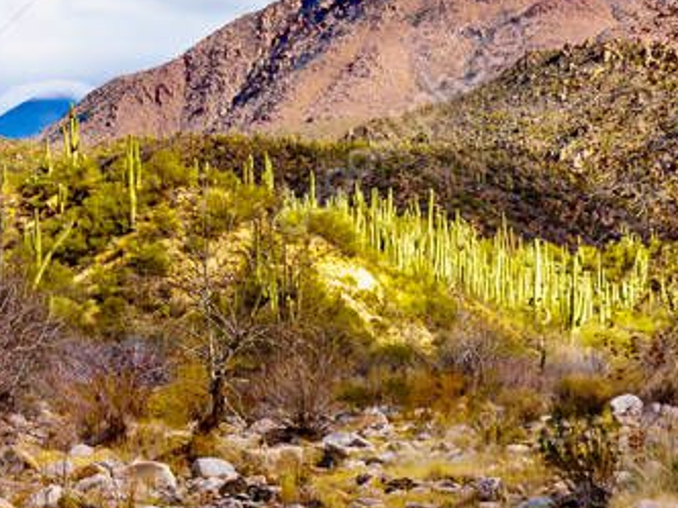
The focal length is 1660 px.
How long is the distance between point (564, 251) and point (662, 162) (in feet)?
170

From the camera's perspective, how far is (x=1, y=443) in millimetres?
20873

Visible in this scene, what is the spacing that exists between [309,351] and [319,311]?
32.8ft

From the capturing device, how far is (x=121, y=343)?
35674mm

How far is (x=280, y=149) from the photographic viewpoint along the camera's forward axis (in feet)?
257

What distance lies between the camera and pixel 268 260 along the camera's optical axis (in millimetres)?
40163

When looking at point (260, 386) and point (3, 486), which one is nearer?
point (3, 486)

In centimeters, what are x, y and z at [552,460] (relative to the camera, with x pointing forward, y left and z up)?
(1852, -237, -229)

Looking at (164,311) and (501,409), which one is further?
(164,311)

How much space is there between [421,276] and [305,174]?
1769 centimetres

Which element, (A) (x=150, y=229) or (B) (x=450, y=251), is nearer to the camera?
(A) (x=150, y=229)

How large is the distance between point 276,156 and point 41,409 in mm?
52441

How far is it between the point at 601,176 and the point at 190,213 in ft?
124

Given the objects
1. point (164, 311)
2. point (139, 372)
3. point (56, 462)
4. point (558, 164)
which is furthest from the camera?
point (164, 311)

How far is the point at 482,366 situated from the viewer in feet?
113

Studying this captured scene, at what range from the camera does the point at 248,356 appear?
31965 mm

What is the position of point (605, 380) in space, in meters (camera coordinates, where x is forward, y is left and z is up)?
(30.63, -4.90, -2.33)

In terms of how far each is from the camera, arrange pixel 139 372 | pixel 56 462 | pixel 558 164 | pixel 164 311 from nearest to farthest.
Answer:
pixel 558 164 < pixel 56 462 < pixel 139 372 < pixel 164 311

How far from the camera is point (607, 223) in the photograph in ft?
52.4

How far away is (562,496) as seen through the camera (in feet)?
61.3

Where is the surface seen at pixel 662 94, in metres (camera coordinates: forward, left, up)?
(16.52, -3.21, 1.58)

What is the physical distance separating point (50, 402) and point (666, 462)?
37.6 ft

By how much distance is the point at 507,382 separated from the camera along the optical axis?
1328 inches
